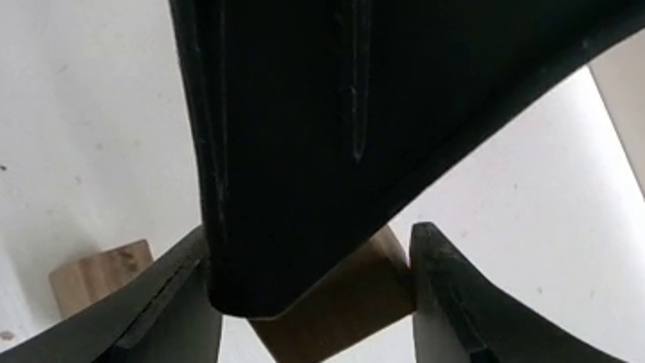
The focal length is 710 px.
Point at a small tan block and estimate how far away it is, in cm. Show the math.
Pixel: (365, 294)
Endpoints: (274, 356), (406, 264)
Size in the image = sqrt((406 - 274)^2 + (356 - 264)^2) = 161 px
Real size ≈ 3.2 cm
Distance from the camera = focal length * real size / size in the image = 710 * 3.2 / 161 = 14.1 cm
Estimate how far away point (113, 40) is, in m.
0.38
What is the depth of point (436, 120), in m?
0.11
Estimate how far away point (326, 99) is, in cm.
10.8
